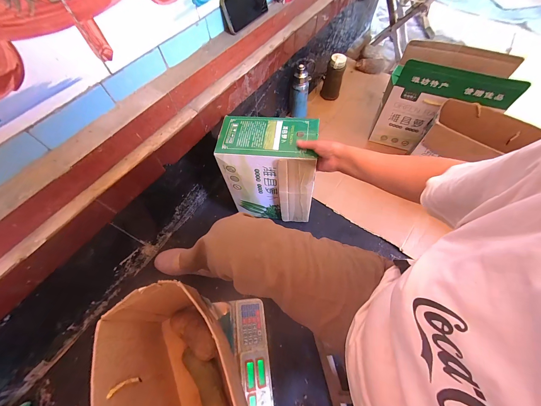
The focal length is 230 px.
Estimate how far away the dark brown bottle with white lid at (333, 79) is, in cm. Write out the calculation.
Endpoints: (340, 53), (327, 100)
Real size ≈ 24.0 cm
Size in pixels = sqrt((340 - 327)^2 + (100 - 53)^2) = 49 px
Distance = focal length * real size / size in pixels = 230 * 24.0 / 49 = 112.7 cm
